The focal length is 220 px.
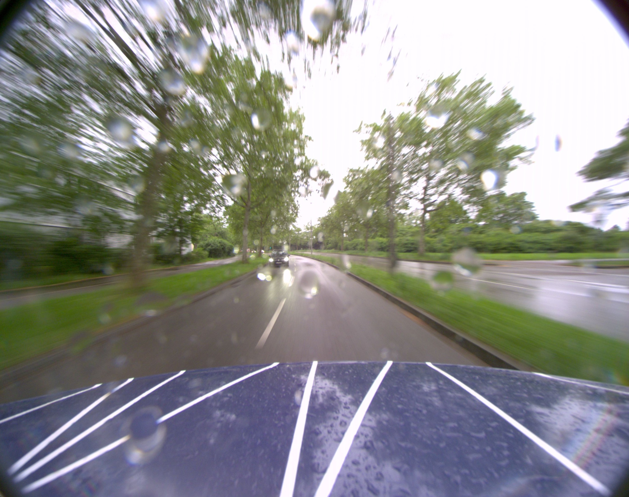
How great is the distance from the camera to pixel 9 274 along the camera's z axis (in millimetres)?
9334

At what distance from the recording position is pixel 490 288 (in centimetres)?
809

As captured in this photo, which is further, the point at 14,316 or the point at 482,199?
the point at 482,199

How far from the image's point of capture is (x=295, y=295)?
821cm

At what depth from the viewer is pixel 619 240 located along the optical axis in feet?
83.8

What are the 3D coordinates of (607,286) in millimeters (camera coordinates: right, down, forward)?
(10475, 1269, 7939)

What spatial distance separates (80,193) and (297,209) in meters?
25.4

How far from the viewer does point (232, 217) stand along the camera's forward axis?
3316 centimetres

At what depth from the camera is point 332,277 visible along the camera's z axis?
1240 cm

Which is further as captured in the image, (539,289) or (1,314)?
(539,289)

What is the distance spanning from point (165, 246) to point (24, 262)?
10589 millimetres

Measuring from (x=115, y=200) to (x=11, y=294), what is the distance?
7527mm

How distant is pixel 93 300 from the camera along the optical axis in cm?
707

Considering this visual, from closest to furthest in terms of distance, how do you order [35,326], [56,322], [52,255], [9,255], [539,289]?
[35,326] → [56,322] → [539,289] → [9,255] → [52,255]

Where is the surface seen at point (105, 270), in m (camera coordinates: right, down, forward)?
(-13.22, 1.25, 13.92)

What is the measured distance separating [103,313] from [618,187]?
29.6m

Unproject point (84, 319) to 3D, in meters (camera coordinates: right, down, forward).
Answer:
(-5.36, 1.59, 5.11)

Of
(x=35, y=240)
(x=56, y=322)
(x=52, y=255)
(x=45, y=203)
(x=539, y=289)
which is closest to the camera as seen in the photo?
(x=56, y=322)

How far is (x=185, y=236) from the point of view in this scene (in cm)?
2564

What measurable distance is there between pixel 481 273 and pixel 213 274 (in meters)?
15.4

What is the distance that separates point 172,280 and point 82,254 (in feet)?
19.1

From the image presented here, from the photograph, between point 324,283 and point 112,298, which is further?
point 324,283

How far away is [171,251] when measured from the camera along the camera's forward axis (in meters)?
21.1
